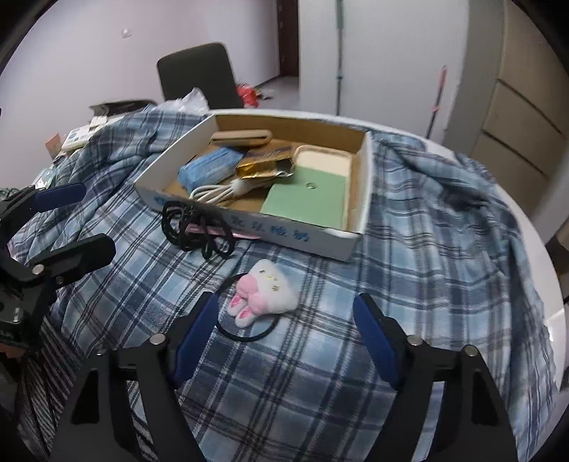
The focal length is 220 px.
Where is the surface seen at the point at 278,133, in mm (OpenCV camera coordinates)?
(-8, -153, 296)

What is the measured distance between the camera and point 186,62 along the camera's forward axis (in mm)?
673

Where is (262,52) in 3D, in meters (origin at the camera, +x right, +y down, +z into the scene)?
(-0.331, -2.894, 2.482)

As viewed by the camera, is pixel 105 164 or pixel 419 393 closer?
pixel 419 393

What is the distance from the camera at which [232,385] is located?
4.94 inches

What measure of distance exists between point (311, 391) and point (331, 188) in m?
0.183

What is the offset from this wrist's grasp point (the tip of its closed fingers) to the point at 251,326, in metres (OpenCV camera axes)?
(-0.025, 0.030, 0.023)

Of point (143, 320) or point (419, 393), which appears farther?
point (143, 320)

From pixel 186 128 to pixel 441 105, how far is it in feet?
4.422

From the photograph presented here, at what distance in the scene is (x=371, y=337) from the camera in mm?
83

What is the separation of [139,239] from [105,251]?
135mm

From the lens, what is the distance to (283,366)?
0.134 meters

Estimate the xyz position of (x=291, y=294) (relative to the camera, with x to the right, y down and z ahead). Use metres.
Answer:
(0.005, 0.039, 0.146)

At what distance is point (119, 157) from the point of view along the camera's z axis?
27.7 centimetres

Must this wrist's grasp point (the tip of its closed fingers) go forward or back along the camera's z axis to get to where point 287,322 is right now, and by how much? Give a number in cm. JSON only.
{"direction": "forward", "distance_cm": 2.5}

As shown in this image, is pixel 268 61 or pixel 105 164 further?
pixel 268 61

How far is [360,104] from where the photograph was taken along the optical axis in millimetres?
1070

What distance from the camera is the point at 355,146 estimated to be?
271 millimetres

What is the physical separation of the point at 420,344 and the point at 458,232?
0.683ft

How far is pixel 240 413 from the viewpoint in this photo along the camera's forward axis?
0.366 ft

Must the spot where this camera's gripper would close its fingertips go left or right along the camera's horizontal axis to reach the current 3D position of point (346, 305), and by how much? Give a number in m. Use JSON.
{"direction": "right", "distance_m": 0.048}

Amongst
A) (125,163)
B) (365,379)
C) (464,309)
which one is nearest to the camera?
(365,379)

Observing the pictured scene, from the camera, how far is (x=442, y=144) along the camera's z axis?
0.994 m

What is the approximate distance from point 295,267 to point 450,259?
0.541 feet

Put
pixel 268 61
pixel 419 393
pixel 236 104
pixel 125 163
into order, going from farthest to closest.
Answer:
pixel 268 61 → pixel 236 104 → pixel 125 163 → pixel 419 393

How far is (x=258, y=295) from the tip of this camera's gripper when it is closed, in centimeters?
2.4

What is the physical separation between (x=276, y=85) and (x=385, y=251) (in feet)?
12.052
